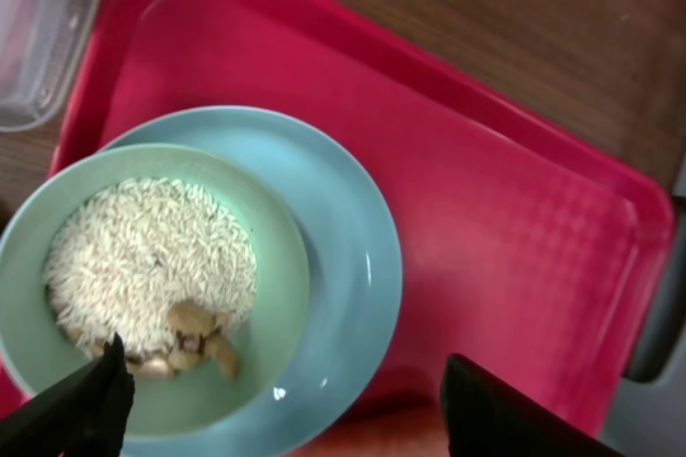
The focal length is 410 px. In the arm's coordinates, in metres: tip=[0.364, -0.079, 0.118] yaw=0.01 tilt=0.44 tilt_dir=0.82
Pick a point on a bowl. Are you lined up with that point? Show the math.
Bowl: pixel (186, 401)
Going straight down, the gripper lands at: (214, 268)
Gap right in the image ≈ -0.017 m
Gap up in the image ≈ -0.054 m
Image right, in the arm's axes = (cos(yaw), sin(yaw)) = (cos(0.01), sin(0.01)) = (1.000, 0.010)
Image up, in the arm's axes = (-sin(yaw), cos(yaw)) = (-0.010, 1.000)
Move = gap right × image right + gap up × image up = -0.017 × (1.000, 0.010) + (-0.054) × (-0.010, 1.000) = (-0.016, -0.054) m
Goal = tip + move = (0.364, -0.079) + (-0.016, -0.054) = (0.348, -0.133) m
Length of the move = √((-0.016)² + (-0.054)²) = 0.056 m
Lined up (within 0.02 m)? 0.056 ≥ 0.02, so no
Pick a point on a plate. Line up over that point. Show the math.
Plate: pixel (273, 145)
Going straight down, the gripper lands at: (214, 268)
Gap right in the image ≈ 0.032 m
Gap up in the image ≈ 0.060 m
Image right, in the arm's axes = (cos(yaw), sin(yaw)) = (cos(0.01), sin(0.01)) = (1.000, 0.010)
Image up, in the arm's axes = (-sin(yaw), cos(yaw)) = (-0.010, 1.000)
Move = gap right × image right + gap up × image up = 0.032 × (1.000, 0.010) + 0.060 × (-0.010, 1.000) = (0.031, 0.060) m
Goal = tip + move = (0.364, -0.079) + (0.031, 0.060) = (0.395, -0.019) m
Length of the move = √(0.031² + 0.060²) = 0.068 m
Lined up already (within 0.02 m)? 0.068 ≥ 0.02, so no
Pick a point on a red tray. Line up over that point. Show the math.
Red tray: pixel (535, 224)
Going straight down, the gripper lands at: (214, 268)
Gap right in the image ≈ 0.220 m
Gap up in the image ≈ 0.013 m
Image right, in the arm's axes = (cos(yaw), sin(yaw)) = (cos(0.01), sin(0.01)) = (1.000, 0.010)
Image up, in the arm's axes = (-sin(yaw), cos(yaw)) = (-0.010, 1.000)
Move = gap right × image right + gap up × image up = 0.220 × (1.000, 0.010) + 0.013 × (-0.010, 1.000) = (0.220, 0.015) m
Goal = tip + move = (0.364, -0.079) + (0.220, 0.015) = (0.584, -0.064) m
Length of the move = √(0.220² + 0.015²) = 0.221 m
Lined up already (within 0.02 m)? 0.221 ≥ 0.02, so no
